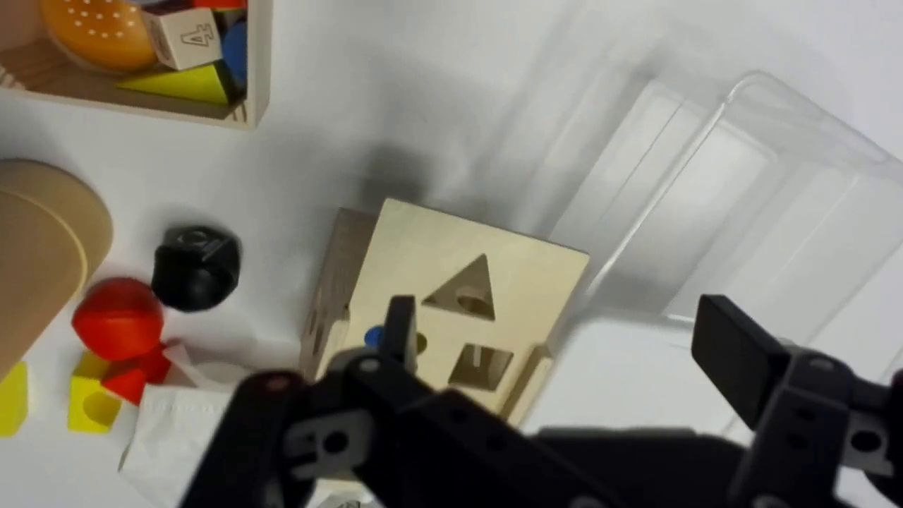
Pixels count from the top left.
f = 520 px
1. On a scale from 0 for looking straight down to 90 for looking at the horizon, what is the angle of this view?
32°
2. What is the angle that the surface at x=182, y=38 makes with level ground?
36°
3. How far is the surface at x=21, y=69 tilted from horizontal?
82°
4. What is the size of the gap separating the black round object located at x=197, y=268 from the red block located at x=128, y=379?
70 millimetres
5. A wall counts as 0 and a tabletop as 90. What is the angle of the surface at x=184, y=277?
79°
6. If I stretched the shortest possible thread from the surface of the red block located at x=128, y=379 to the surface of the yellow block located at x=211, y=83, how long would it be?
210 millimetres
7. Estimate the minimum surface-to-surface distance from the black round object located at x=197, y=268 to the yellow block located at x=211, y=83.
101 millimetres
